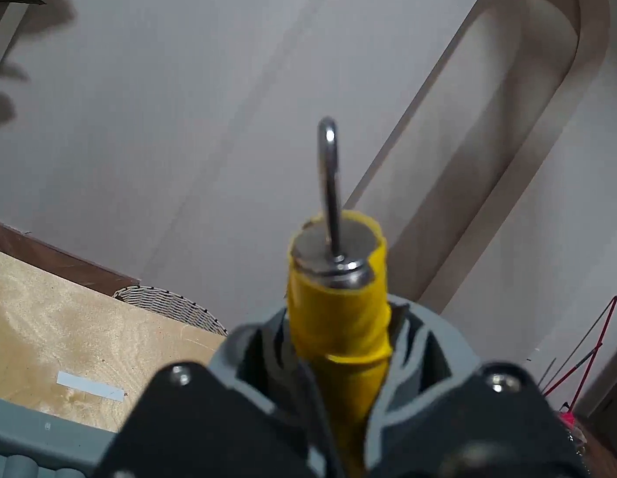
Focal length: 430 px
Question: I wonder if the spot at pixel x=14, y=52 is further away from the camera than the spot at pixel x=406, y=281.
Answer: No

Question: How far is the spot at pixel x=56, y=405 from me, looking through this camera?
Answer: Approx. 0.8 feet

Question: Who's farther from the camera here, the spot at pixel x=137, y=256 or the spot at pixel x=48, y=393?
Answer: The spot at pixel x=137, y=256

